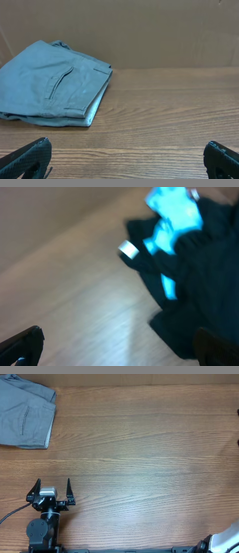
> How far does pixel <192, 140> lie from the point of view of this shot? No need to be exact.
The depth of pixel <192, 140> is 299mm.
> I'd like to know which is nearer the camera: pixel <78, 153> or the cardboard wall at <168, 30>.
When pixel <78, 153> and the cardboard wall at <168, 30> are compared by distance to the camera, the closer is pixel <78, 153>.
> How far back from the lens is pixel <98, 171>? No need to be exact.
Looking through the camera, pixel <98, 171> is about 260mm away.
